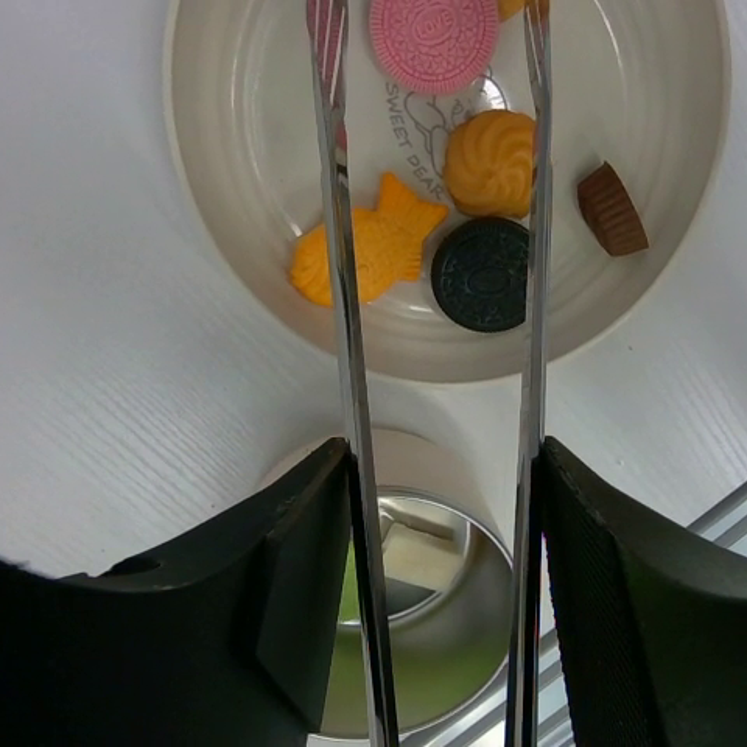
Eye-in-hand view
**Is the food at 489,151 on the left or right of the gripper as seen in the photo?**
From what I can see, right.

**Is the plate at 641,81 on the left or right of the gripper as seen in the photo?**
From what I can see, right.

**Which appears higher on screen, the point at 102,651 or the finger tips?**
In the 2D image, the finger tips appear higher than the point at 102,651.

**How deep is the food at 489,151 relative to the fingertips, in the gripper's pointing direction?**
Around 12.7 centimeters to go.

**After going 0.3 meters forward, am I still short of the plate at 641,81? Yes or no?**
No.

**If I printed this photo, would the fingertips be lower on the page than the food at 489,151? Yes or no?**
Yes.

